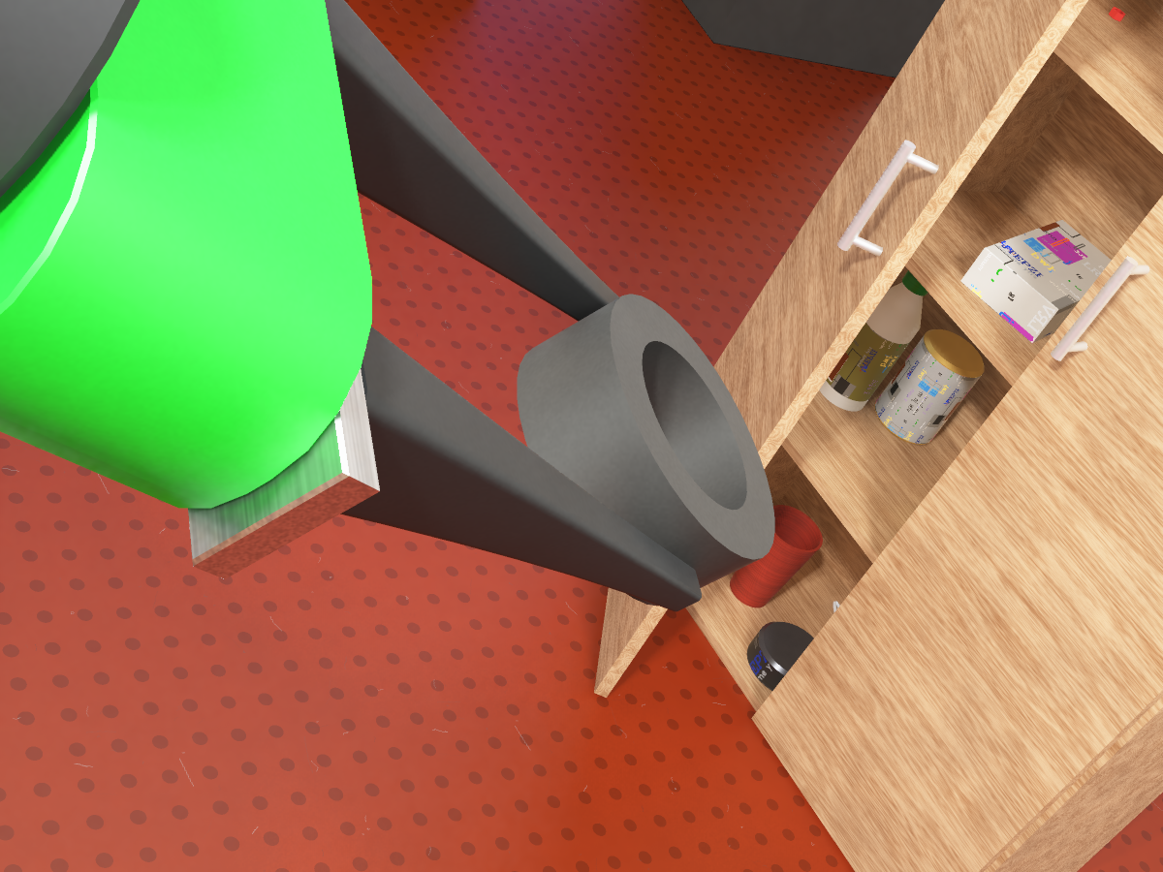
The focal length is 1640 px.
Q1. Need the closer of the spot at pixel (343, 225) and the spot at pixel (893, 331) to the camera.
A1. spot at pixel (343, 225)

Q2. How far do you reckon the spot at pixel (725, 432) is from the spot at pixel (27, 285)? (Unit: cm) Leave out the unit.
A2. 16.4

Q3. Distance of the spot at pixel (644, 666) from the lens? (Unit: cm) Leave out the unit.
A3. 174.0

Q4. Depth estimate for the spot at pixel (27, 285), please. (Unit: cm) Leave out the unit.
A4. 14.8

Q5. depth of the spot at pixel (725, 432)
(Unit: cm) Leave out the unit.
A5. 29.3

Q6. Guess how far the spot at pixel (232, 212) is from the lens. (Unit: cm) Leave out the unit.
A6. 16.4

Q7. How far is the spot at pixel (220, 530) from me, looking through this camera? (Unit: cm) Leave out the unit.
A7. 18.2

